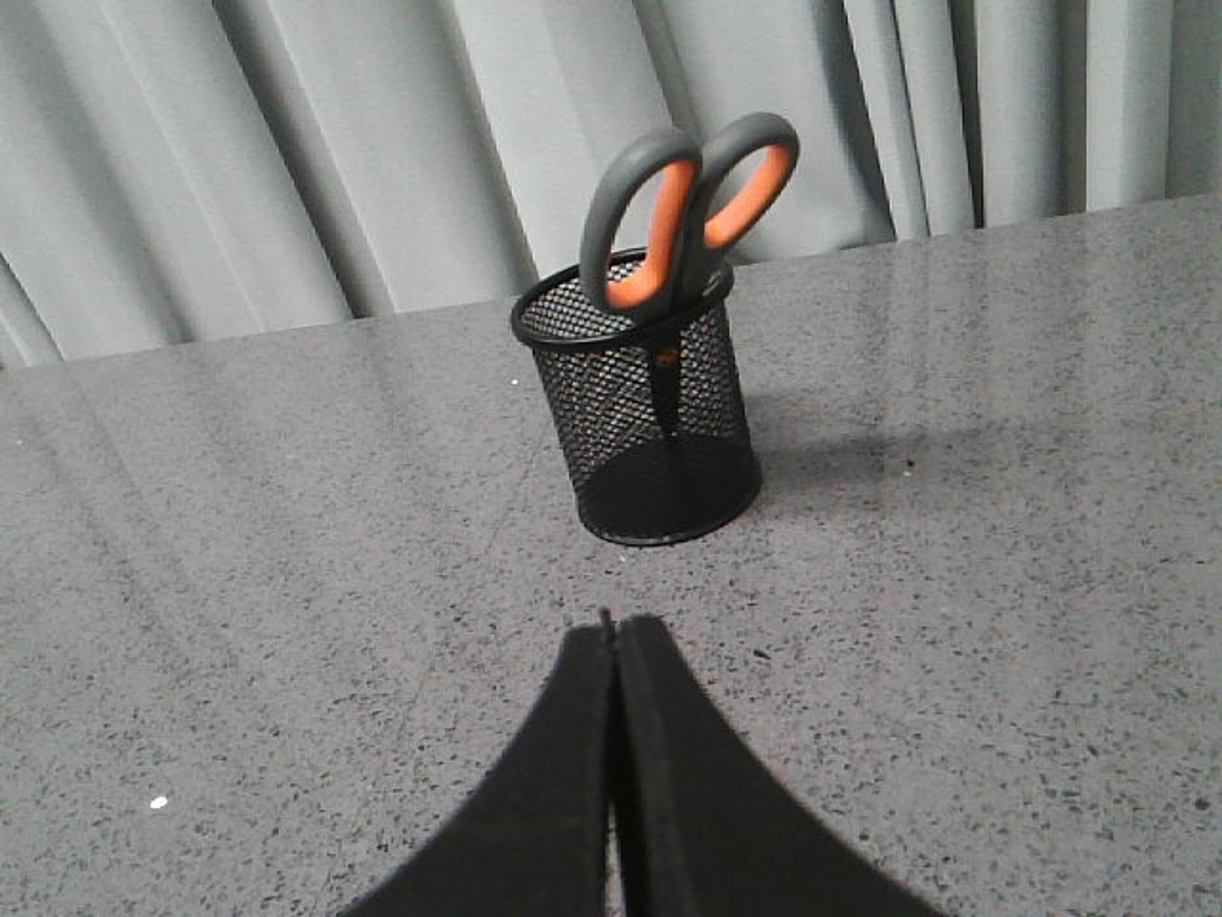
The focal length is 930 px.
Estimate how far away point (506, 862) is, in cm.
6.6
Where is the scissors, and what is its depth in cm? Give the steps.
Position in the image: (690, 239)
Opposite edges: (598, 306), (740, 119)
Size in the image = √((740 − 598)² + (306 − 119)²) = 235 px
Real size ≈ 7.2 cm
Distance from the camera = focal length × real size ÷ size in the image = 930 × 7.2 ÷ 235 = 28.5 cm
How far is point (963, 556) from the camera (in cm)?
33.1
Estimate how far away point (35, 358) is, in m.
0.799
